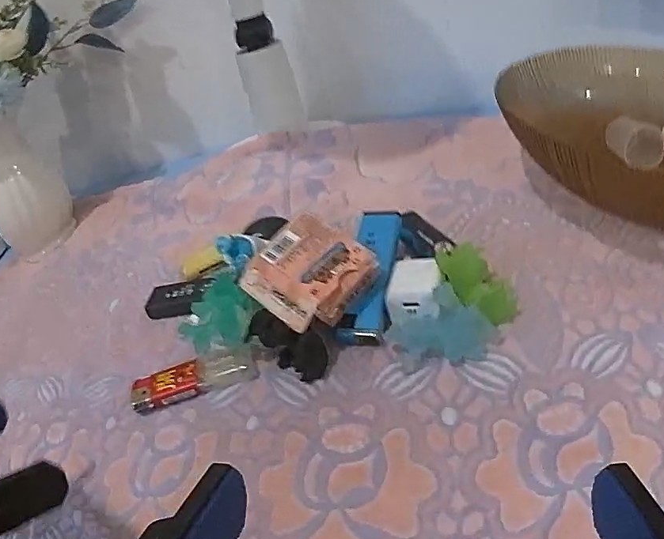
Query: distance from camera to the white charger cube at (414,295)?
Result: 24.0 centimeters
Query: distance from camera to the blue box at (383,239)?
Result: 27.7 centimeters
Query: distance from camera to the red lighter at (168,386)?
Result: 25.7 centimeters
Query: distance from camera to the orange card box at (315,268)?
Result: 24.9 centimeters
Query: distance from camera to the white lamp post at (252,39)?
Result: 40.4 centimeters
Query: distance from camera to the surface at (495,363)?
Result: 22.2 centimeters
